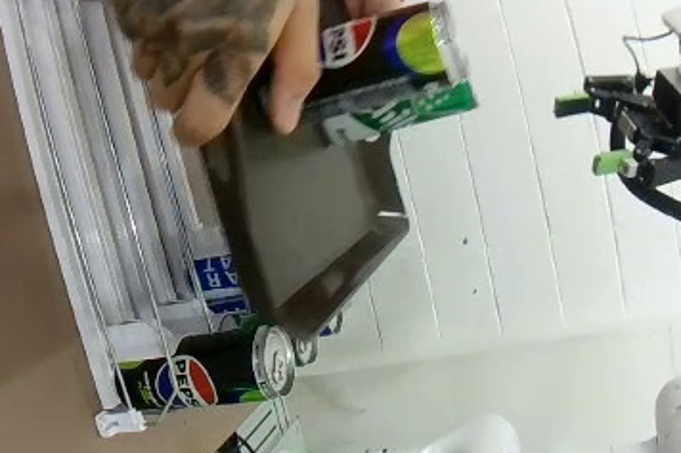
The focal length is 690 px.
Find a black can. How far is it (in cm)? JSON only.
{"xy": [236, 366], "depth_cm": 48.8}
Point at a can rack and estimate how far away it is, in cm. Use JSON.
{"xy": [129, 236], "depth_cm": 58.9}
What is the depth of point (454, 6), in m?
1.812
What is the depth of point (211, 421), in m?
0.689
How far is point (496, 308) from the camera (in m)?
2.021
